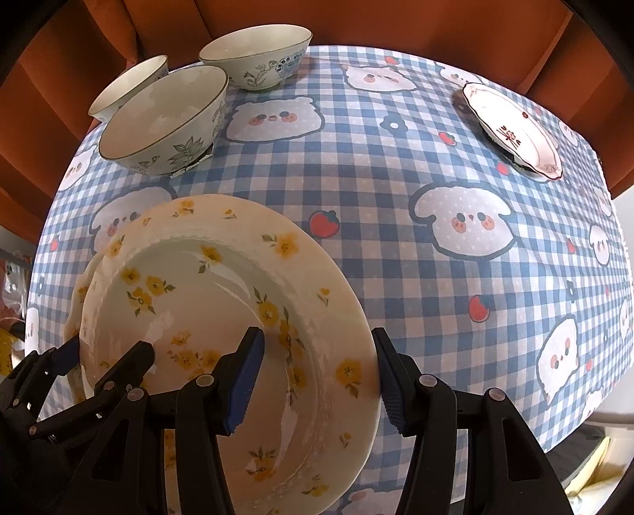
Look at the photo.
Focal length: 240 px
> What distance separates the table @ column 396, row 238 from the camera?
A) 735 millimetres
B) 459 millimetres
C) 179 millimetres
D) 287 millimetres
C)
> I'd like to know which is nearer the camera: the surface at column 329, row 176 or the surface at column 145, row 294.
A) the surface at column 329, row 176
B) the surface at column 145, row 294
B)
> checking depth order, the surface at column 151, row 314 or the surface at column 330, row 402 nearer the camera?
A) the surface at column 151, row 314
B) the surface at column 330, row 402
B)
